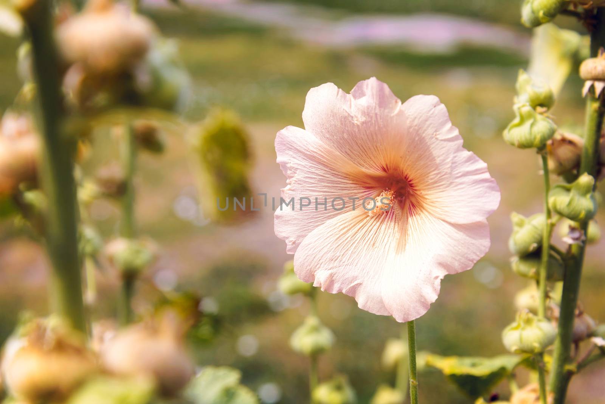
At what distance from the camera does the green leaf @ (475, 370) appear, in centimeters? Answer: 38.7 cm
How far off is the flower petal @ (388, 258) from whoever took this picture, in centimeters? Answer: 32.7 cm
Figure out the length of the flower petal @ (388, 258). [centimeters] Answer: 7.6 cm
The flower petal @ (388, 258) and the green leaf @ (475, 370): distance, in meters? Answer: 0.095 m
